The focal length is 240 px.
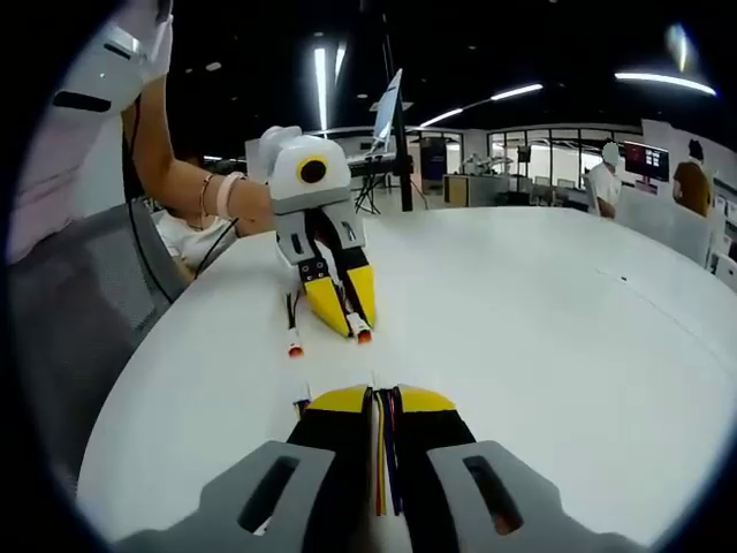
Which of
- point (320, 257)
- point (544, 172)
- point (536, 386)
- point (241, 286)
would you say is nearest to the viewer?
point (536, 386)

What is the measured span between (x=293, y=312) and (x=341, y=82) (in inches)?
173.18

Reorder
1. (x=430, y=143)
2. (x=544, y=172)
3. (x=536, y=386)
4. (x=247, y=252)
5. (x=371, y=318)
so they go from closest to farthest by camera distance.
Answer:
(x=536, y=386), (x=371, y=318), (x=247, y=252), (x=544, y=172), (x=430, y=143)

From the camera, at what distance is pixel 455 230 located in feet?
1.413

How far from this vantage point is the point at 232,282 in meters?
0.290

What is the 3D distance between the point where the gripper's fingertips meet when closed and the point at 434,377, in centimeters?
2.5

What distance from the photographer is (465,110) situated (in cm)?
407.0

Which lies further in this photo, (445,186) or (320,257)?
(445,186)

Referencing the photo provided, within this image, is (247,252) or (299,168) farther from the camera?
(247,252)

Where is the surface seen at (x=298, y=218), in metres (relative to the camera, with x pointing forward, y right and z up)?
(0.218, -0.072, 0.060)

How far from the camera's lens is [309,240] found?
0.705ft

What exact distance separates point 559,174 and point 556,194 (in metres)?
0.723

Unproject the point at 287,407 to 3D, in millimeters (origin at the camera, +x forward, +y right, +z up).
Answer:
(119, -50, -71)

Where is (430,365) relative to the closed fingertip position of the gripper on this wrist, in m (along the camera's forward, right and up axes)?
(0.016, 0.023, 0.003)

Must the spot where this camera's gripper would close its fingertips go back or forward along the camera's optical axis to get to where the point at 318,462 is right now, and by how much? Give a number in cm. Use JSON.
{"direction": "back", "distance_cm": 7.6}

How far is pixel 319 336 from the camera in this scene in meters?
0.179

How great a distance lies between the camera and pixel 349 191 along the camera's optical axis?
0.221 meters

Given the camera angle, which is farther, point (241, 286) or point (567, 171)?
point (567, 171)

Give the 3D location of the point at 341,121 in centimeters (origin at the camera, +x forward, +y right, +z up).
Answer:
(490.4, -81.3, 383.8)

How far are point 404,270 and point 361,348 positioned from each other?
0.140 meters

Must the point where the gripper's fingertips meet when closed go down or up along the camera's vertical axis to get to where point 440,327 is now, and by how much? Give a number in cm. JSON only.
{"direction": "up", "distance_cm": 2.1}

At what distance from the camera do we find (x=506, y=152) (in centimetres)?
483.9

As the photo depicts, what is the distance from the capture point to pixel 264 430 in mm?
103

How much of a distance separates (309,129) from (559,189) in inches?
223.20

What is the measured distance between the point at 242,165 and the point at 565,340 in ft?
20.704

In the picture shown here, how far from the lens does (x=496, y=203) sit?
4187 millimetres

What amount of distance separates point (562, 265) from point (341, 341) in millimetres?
301
